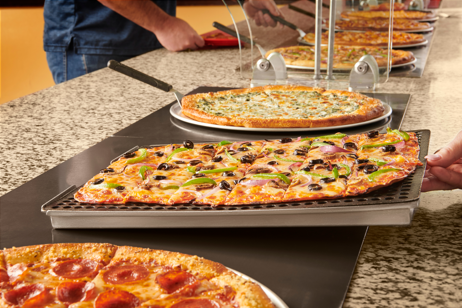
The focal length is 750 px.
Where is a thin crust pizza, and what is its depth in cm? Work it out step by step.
Pixel: (257, 170)
Endpoints: (76, 192), (417, 156)
Span in pixels = √((417 - 76)² + (192 - 156)²) = 343 px
Real span ≈ 41.5 cm
Distance from the camera = focal length · real span / span in pixels = 750 · 41.5 / 343 = 90.7 cm
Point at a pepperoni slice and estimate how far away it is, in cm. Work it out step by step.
Pixel: (76, 268)
Endpoints: (52, 270), (98, 266)
Span in pixels = √((98 - 52)² + (270 - 266)²) = 46 px
Real span ≈ 4.5 cm
Distance from the camera = focal length · real span / span in pixels = 750 · 4.5 / 46 = 73.4 cm
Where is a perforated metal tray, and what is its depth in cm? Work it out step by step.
Pixel: (249, 215)
Endpoints: (41, 210), (418, 199)
Span in pixels = √((418 - 41)² + (210 - 199)²) = 377 px
Real span ≈ 40.7 cm
Distance from the camera = focal length · real span / span in pixels = 750 · 40.7 / 377 = 81.0 cm
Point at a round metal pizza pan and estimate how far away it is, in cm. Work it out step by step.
Pixel: (188, 120)
Endpoints: (170, 112), (384, 118)
Span in pixels = √((384 - 170)² + (118 - 112)²) = 214 px
Real span ≈ 37.5 cm
Distance from the camera = focal length · real span / span in pixels = 750 · 37.5 / 214 = 131.4 cm
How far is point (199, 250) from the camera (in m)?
0.819
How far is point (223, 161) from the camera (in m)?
0.965
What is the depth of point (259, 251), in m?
0.816
